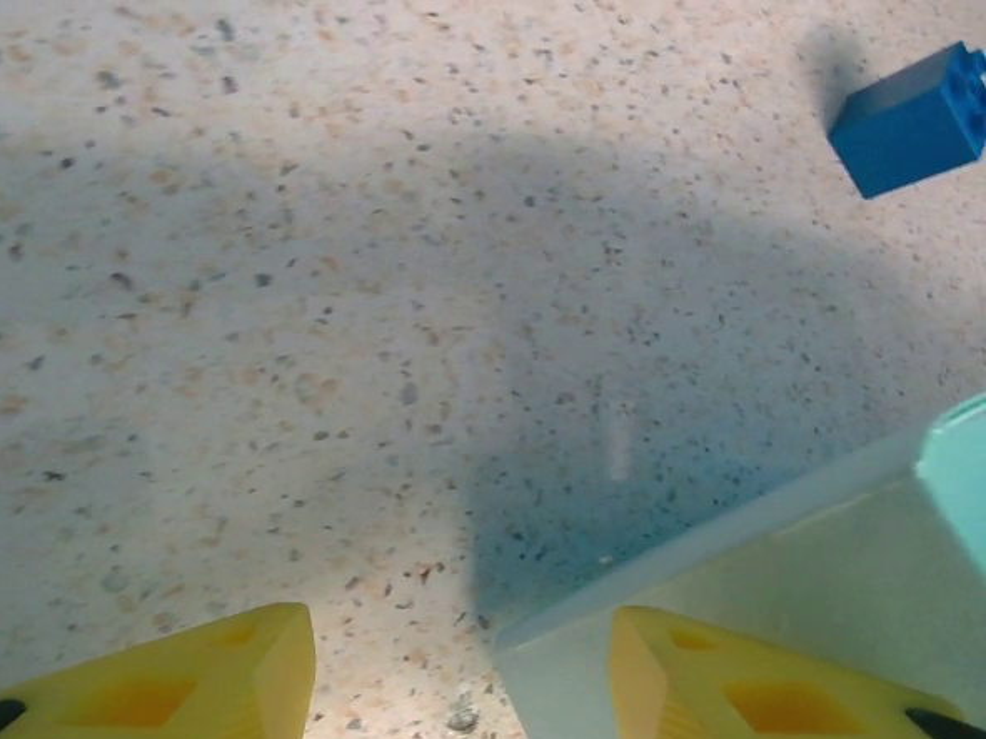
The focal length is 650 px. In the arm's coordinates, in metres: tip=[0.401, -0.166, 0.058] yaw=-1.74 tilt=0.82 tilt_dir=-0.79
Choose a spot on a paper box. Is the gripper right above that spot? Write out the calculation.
Paper box: pixel (819, 559)
Spot straight below the gripper: (342, 600)
Offset right in the image ≈ 0.029 m
Offset up in the image ≈ 0.012 m
Image right, in the arm's axes = (cos(yaw), sin(yaw)) = (cos(-1.74), sin(-1.74)) = (-0.168, -0.986)
Image up, in the arm's axes = (-sin(yaw), cos(yaw)) = (0.986, -0.168)
Move = offset right × image right + offset up × image up = 0.029 × (-0.168, -0.986) + 0.012 × (0.986, -0.168) = (0.007, -0.031) m
Goal = tip + move = (0.401, -0.166) + (0.007, -0.031) = (0.408, -0.197) m
Distance to move = √(0.007² + (-0.031)²) = 0.032 m
Lined up (within 0.02 m)? 0.032 ≥ 0.02, so no
